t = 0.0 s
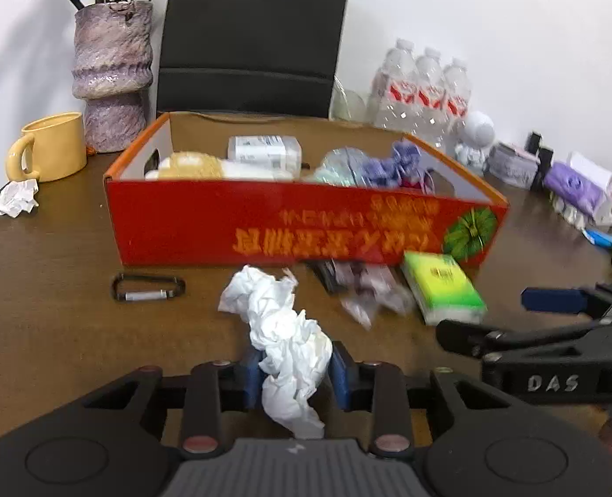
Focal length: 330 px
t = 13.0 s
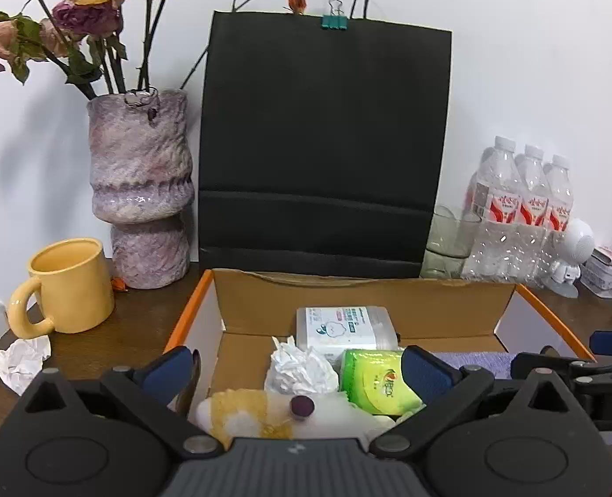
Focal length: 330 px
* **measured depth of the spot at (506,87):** 0.385 meters.
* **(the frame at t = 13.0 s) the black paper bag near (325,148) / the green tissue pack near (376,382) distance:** 0.223 meters.
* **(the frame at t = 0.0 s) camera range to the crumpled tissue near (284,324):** 0.132 meters.
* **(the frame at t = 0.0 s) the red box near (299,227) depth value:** 0.227 meters.
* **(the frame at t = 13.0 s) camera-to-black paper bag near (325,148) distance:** 0.321 meters.
